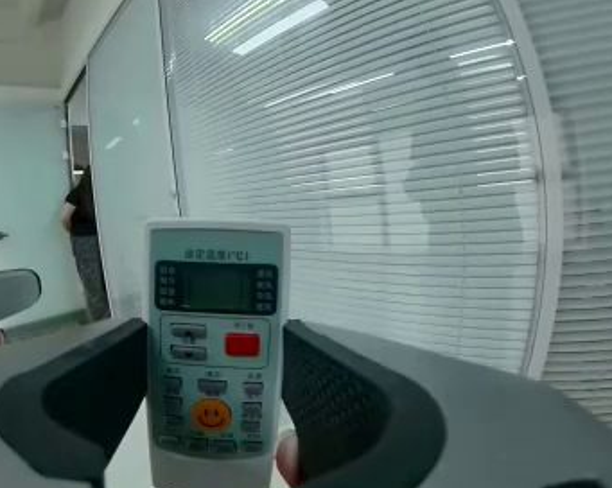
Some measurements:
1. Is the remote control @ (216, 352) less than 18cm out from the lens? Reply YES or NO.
YES.
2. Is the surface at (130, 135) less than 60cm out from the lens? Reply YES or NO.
NO.
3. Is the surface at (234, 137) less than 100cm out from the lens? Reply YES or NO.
YES.
